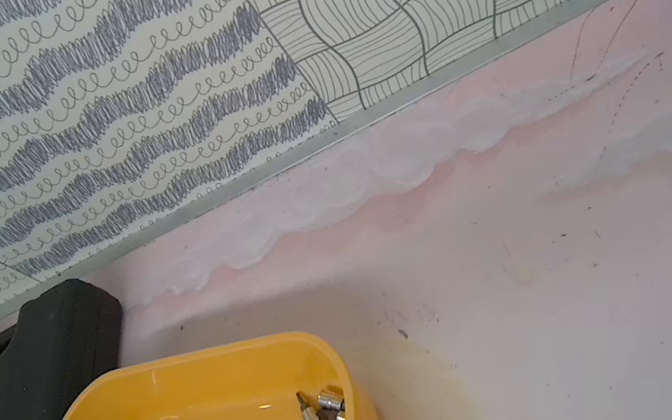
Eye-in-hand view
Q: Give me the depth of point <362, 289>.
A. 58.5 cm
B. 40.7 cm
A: B
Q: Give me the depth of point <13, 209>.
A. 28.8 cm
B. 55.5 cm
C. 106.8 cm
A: B
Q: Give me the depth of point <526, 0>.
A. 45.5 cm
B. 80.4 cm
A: A
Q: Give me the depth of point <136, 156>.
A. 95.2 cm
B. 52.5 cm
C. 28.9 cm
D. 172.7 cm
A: B
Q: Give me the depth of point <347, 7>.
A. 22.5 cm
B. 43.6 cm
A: B
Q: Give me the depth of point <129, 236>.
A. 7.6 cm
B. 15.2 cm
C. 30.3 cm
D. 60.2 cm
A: D
